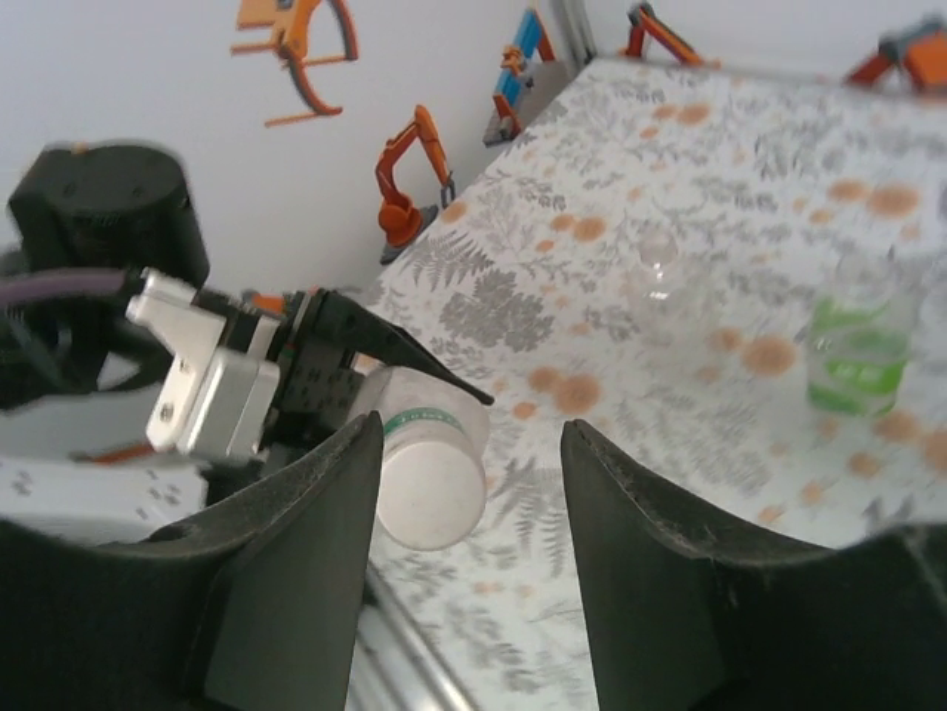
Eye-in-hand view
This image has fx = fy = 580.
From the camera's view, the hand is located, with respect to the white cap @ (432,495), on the right.
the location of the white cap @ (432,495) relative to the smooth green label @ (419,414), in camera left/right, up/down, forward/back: 0.3 in right, 0.9 in down and 1.4 in back
